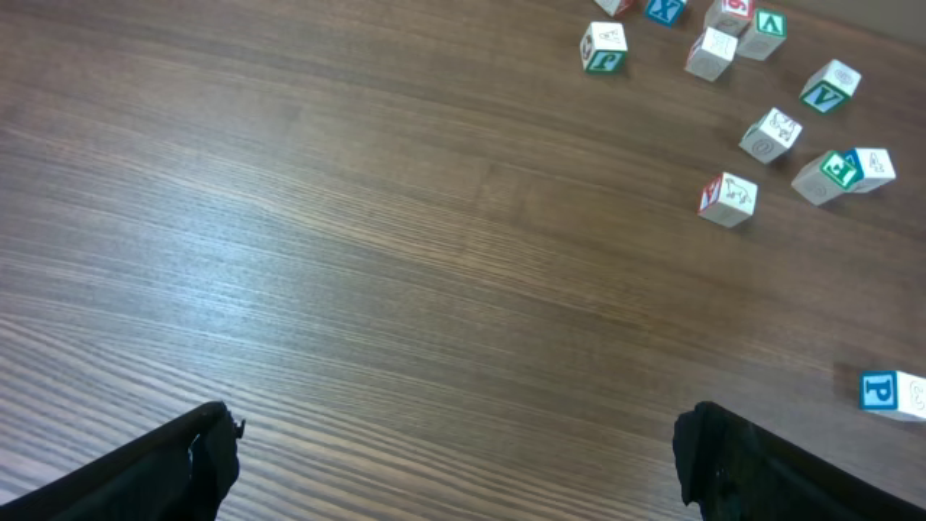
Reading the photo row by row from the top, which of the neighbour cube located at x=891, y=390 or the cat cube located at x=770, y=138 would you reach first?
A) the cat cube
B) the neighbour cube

A

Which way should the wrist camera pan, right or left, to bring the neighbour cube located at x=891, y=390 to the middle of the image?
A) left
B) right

B

